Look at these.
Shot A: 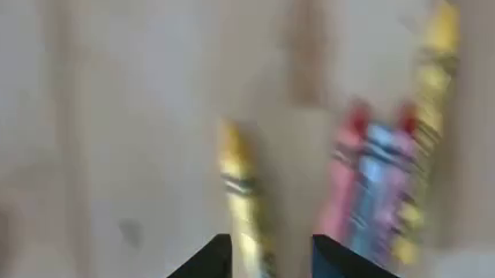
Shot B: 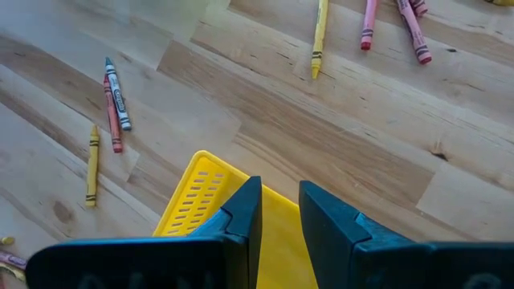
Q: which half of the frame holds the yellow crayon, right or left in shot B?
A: left
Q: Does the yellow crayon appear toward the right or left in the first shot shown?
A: right
